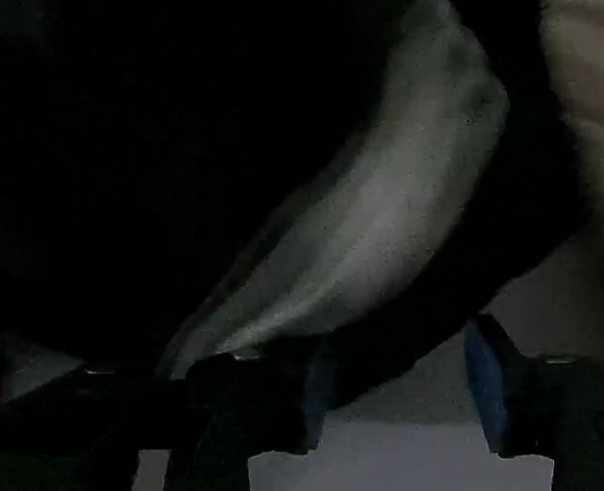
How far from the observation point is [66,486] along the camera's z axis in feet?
0.212

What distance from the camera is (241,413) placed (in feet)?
0.268

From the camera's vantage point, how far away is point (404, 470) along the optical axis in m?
0.246

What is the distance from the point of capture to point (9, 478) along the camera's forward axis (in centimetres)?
6.5

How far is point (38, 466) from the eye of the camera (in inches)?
2.65
